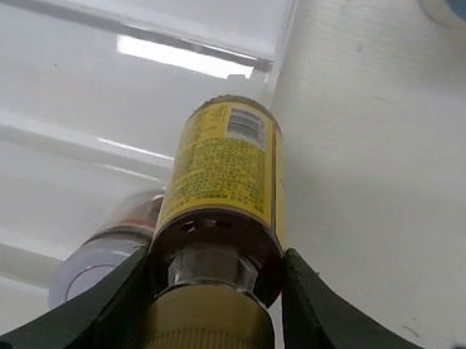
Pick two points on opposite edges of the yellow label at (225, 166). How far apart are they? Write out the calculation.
Actual size ≈ 3.3 cm
Edges: (175, 163), (275, 170)
Size in the image = √((275 - 175)² + (170 - 163)²) = 100 px
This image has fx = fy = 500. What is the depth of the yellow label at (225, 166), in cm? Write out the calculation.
Distance = focal length × actual size / size in the image = 500 × 3.3 / 100 = 16.5 cm
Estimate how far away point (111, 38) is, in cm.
28.4
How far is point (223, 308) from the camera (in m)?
0.096
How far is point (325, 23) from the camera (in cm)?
28.1
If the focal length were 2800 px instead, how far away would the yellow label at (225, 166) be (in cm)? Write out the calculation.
Distance = focal length × actual size / size in the image = 2800 × 3.3 / 100 = 92.4 cm
